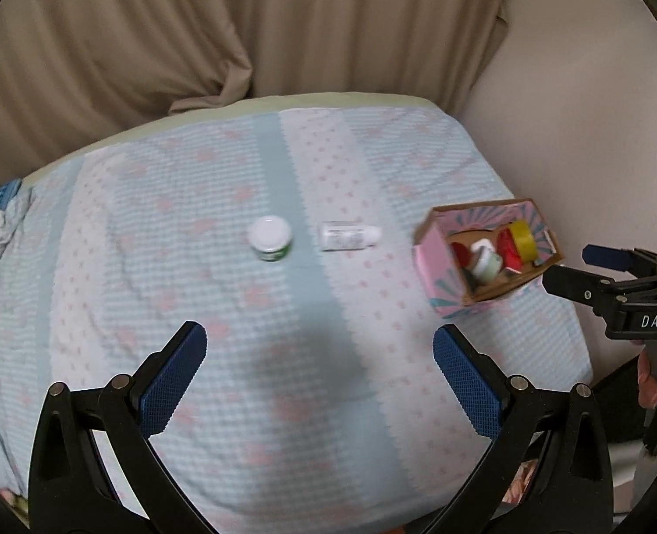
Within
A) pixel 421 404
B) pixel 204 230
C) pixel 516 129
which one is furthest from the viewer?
pixel 516 129

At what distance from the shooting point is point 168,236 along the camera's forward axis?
44.7 cm

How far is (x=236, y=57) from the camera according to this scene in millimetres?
532

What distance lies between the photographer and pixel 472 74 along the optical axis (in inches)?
28.78

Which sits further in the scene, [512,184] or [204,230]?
[512,184]

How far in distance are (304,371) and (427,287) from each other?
257 millimetres

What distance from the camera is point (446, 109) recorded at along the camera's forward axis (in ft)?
3.006

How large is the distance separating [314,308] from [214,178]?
0.350 metres

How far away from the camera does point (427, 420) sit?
0.366 m

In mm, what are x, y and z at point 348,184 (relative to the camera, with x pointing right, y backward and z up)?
(43, -559, 176)

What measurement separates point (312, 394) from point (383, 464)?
0.541ft

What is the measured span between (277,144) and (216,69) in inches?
12.85

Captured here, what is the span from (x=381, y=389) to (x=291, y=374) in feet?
0.461

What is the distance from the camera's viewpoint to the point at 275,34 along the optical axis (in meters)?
0.506

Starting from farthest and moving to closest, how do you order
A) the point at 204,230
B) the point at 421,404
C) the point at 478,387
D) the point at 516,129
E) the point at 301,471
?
the point at 516,129, the point at 204,230, the point at 421,404, the point at 301,471, the point at 478,387

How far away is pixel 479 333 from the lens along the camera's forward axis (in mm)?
442

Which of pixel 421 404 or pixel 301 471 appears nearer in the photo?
pixel 301 471

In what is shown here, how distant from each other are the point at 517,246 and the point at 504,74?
2.330 ft

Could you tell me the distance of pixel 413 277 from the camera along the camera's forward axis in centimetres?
47.3

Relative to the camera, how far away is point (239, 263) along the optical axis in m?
0.444

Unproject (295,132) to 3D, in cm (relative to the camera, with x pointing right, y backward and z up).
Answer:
(-8.3, -61.9, 34.0)

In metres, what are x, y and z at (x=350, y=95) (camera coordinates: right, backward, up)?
(0.075, -0.737, 0.545)
